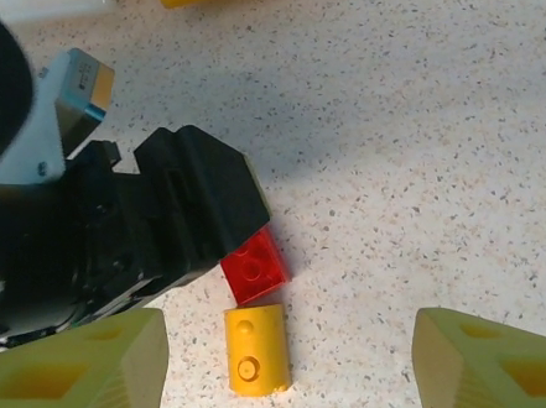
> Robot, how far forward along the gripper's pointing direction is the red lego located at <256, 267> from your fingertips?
about 15.6cm
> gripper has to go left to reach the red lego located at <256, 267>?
yes
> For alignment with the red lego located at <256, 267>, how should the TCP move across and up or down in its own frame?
left: 1.7cm, then down: 11.3cm
